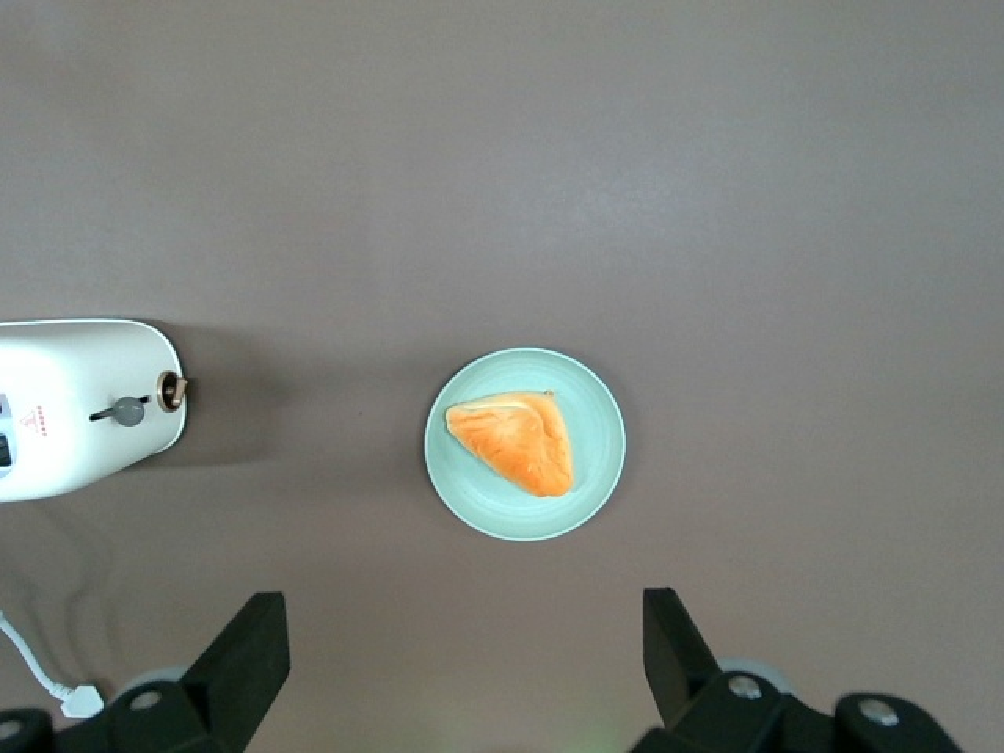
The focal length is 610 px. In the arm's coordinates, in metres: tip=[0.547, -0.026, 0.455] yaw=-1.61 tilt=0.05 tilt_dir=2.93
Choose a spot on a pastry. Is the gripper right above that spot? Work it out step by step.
Pastry: pixel (516, 441)
Where the gripper would land: (504, 353)
Offset right in the picture ~ 0.010 m
Offset up in the picture ~ -0.079 m
Picture right, in the arm's axes = (cos(yaw), sin(yaw)) = (cos(-1.61), sin(-1.61)) = (-0.039, -0.999)
Picture up, in the arm's axes = (-sin(yaw), cos(yaw)) = (0.999, -0.039)
Move = offset right * picture right + offset up * picture up = 0.010 * (-0.039, -0.999) + (-0.079) * (0.999, -0.039) = (-0.079, -0.007) m
New position = tip + move = (0.547, -0.026) + (-0.079, -0.007) = (0.468, -0.033) m
Length of the move = sqrt((-0.079)**2 + (-0.007)**2) = 0.079 m
Lined up (within 0.02 m)? 0.079 >= 0.02, so no
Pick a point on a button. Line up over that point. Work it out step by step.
Button: pixel (127, 411)
Where the gripper would land: (504, 353)
Offset right in the picture ~ -0.303 m
Offset up in the picture ~ -0.024 m
Picture right, in the arm's axes = (cos(yaw), sin(yaw)) = (cos(-1.61), sin(-1.61)) = (-0.039, -0.999)
Picture up, in the arm's axes = (-sin(yaw), cos(yaw)) = (0.999, -0.039)
Move = offset right * picture right + offset up * picture up = -0.303 * (-0.039, -0.999) + (-0.024) * (0.999, -0.039) = (-0.012, 0.304) m
New position = tip + move = (0.547, -0.026) + (-0.012, 0.304) = (0.535, 0.278) m
Length of the move = sqrt((-0.012)**2 + 0.304**2) = 0.304 m
Already lined up (within 0.02 m)? 0.304 >= 0.02, so no
